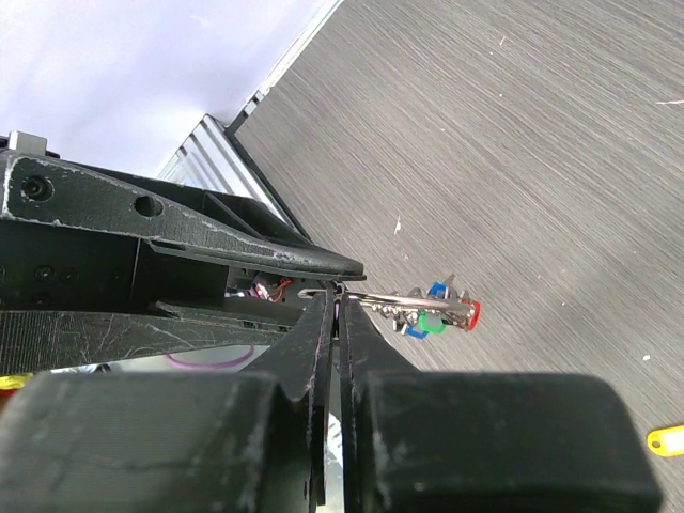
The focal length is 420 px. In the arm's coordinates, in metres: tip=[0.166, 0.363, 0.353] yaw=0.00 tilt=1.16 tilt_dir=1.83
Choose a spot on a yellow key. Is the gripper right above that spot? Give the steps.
Yellow key: at (666, 442)
Going straight down, the gripper lands at: (502, 335)
Gap right in the picture ~ 0.081 m
Gap up in the picture ~ -0.022 m
Picture right, in the arm's axes = (cos(yaw), sin(yaw)) = (cos(0.00), sin(0.00)) = (1.000, 0.000)
Picture up, in the arm's axes = (-sin(yaw), cos(yaw)) = (0.000, 1.000)
Move = gap right * picture right + gap up * picture up = 0.081 * (1.000, 0.000) + (-0.022) * (0.000, 1.000) = (0.081, -0.022) m
Goal = tip + move = (0.166, 0.363) + (0.081, -0.022) = (0.247, 0.341) m
Distance to move = sqrt(0.081**2 + (-0.022)**2) = 0.084 m
Lined up (within 0.02 m)? 0.084 >= 0.02, so no
